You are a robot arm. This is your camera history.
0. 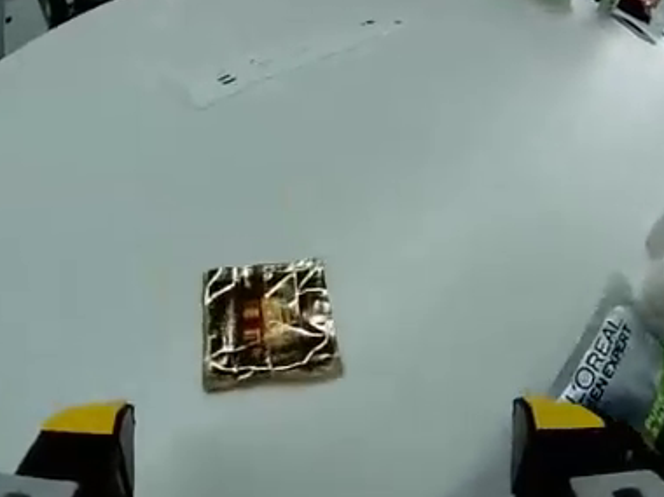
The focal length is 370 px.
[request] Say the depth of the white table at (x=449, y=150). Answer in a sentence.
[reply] The depth of the white table at (x=449, y=150) is 24.6 cm.
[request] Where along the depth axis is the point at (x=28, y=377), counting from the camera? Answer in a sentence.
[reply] From the viewpoint of this photo, the point at (x=28, y=377) is 14.4 cm away.
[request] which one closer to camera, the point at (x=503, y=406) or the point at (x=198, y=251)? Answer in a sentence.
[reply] Of the point at (x=503, y=406) and the point at (x=198, y=251), the lower depth value goes to the point at (x=503, y=406).
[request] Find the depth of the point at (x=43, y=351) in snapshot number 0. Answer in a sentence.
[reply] The z-distance from the camera to the point at (x=43, y=351) in snapshot number 0 is 15.4 cm.
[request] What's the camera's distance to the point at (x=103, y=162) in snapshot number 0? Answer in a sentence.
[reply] The picture puts the point at (x=103, y=162) in snapshot number 0 at a depth of 23.9 cm.
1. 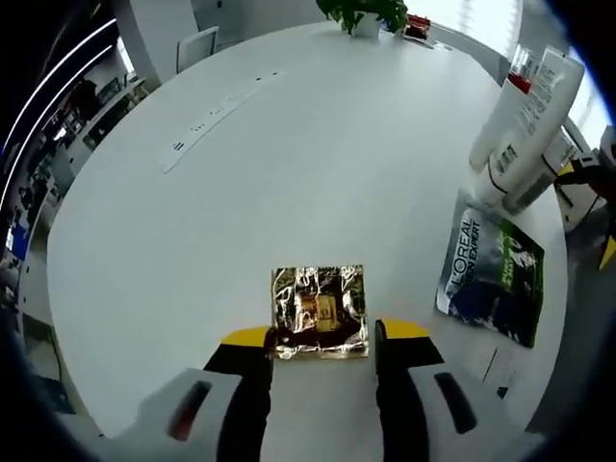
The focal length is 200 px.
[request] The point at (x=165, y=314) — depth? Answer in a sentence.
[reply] By my estimate, the point at (x=165, y=314) is 12.8 cm from the camera.
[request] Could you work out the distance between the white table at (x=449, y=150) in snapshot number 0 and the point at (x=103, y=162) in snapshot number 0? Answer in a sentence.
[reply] The straight-line distance between the white table at (x=449, y=150) in snapshot number 0 and the point at (x=103, y=162) in snapshot number 0 is 25.9 cm.
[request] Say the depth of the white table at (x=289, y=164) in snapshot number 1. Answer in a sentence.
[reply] The picture puts the white table at (x=289, y=164) in snapshot number 1 at a depth of 18.6 cm.
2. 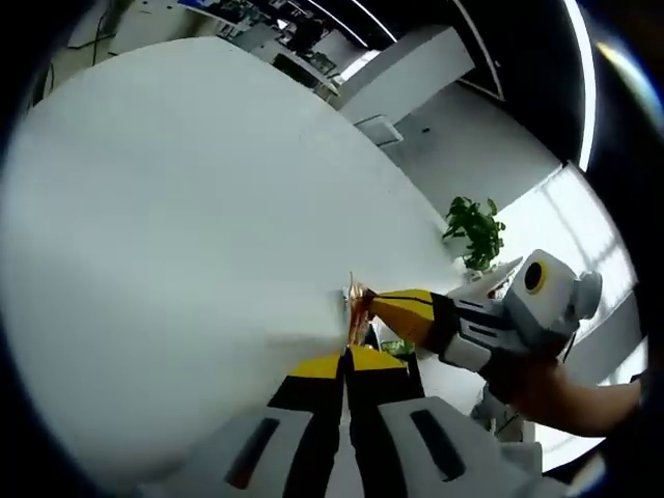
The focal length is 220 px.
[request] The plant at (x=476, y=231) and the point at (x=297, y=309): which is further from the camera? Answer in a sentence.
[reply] Between the plant at (x=476, y=231) and the point at (x=297, y=309), the more distant from the lens is the plant at (x=476, y=231).
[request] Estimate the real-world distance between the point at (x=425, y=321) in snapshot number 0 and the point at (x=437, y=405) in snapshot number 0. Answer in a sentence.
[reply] In the real scene, the point at (x=425, y=321) in snapshot number 0 and the point at (x=437, y=405) in snapshot number 0 are separated by 4.2 cm, point to point.
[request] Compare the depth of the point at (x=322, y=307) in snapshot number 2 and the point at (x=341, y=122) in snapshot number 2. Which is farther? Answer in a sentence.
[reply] Ranking the point at (x=322, y=307) in snapshot number 2 and the point at (x=341, y=122) in snapshot number 2 by depth, the farther comes out as the point at (x=341, y=122) in snapshot number 2.
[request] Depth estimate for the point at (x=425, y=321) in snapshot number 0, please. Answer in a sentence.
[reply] Looking through the camera, the point at (x=425, y=321) in snapshot number 0 is about 17.4 cm away.
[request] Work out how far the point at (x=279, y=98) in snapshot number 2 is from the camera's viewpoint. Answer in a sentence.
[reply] The distance between the lens and the point at (x=279, y=98) in snapshot number 2 is 44.1 cm.
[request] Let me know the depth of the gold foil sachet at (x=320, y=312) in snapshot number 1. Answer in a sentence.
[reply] The scene depth at the gold foil sachet at (x=320, y=312) in snapshot number 1 is 12.7 cm.
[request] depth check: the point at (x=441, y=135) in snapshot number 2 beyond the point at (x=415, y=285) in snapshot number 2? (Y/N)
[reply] Y
